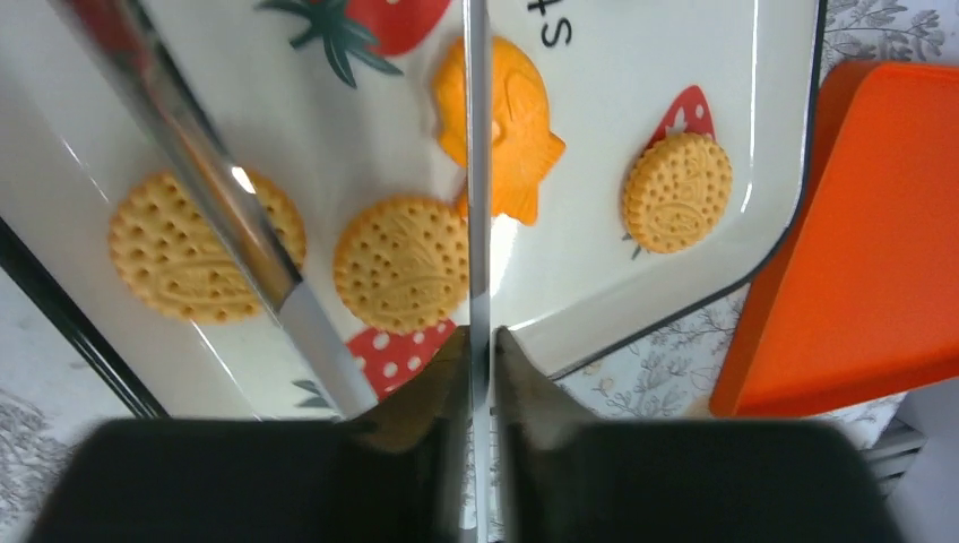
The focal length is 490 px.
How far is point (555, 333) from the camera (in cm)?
21.0
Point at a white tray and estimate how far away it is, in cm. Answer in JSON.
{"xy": [337, 138], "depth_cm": 14.5}
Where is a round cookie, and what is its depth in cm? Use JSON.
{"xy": [400, 259], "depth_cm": 15.7}
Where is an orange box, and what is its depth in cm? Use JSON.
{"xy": [847, 334], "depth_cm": 31.0}
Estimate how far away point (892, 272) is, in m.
0.30
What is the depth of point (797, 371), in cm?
30.7
